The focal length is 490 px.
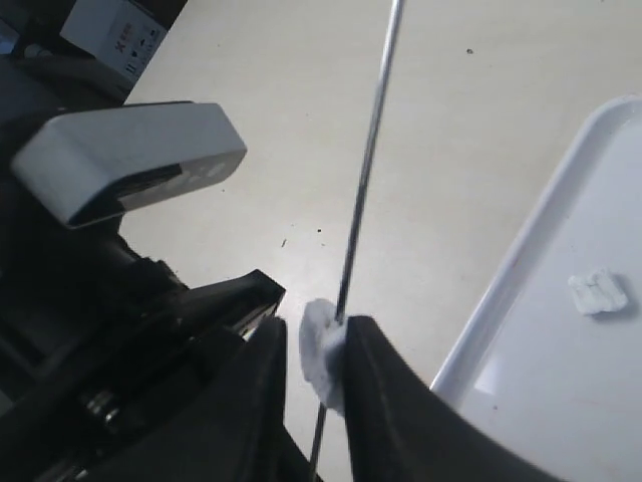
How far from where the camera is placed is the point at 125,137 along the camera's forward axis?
13.8 centimetres

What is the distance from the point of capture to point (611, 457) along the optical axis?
25.6cm

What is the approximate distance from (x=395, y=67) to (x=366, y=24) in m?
0.098

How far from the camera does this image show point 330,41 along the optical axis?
0.596 metres

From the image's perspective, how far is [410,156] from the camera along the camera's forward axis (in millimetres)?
435

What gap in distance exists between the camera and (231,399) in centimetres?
8.0

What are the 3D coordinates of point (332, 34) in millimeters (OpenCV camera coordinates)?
(16, -224, 601)

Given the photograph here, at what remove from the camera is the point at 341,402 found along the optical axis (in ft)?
0.404

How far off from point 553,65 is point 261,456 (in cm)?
40.0

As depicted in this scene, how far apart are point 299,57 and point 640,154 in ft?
1.364

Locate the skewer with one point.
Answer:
(367, 162)

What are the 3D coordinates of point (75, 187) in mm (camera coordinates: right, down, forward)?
(-63, -8, 128)

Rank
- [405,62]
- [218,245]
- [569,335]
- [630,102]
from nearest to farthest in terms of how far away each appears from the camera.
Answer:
1. [569,335]
2. [630,102]
3. [405,62]
4. [218,245]

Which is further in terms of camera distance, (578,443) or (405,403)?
(578,443)

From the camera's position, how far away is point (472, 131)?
40.7cm

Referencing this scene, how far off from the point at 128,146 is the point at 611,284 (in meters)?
0.273

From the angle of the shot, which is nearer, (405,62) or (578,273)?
(578,273)

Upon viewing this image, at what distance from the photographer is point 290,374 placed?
405mm

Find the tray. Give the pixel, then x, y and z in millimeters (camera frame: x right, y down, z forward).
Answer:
(563,382), at (139, 92, 284)
